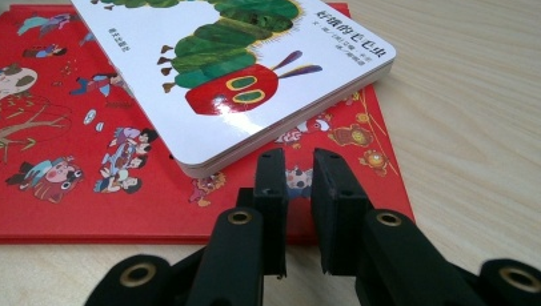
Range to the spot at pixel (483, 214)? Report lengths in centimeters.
12.1 cm
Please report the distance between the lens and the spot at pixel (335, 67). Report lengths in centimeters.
14.6 cm
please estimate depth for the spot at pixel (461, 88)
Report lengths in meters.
0.168 m
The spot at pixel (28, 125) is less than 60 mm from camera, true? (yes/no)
no
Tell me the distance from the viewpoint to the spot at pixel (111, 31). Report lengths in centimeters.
16.1 cm
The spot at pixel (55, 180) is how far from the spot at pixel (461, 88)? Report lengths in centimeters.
21.2 cm
